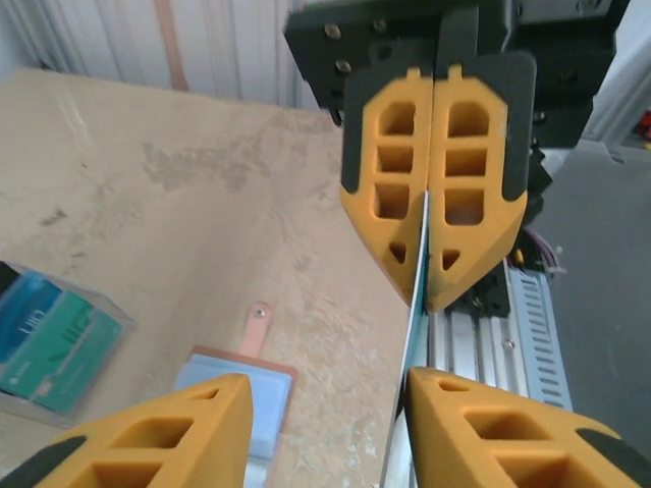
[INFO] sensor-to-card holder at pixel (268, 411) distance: 34.3 cm
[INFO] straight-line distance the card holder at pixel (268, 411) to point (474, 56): 31.9 cm
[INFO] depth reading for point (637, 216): 55.7 cm
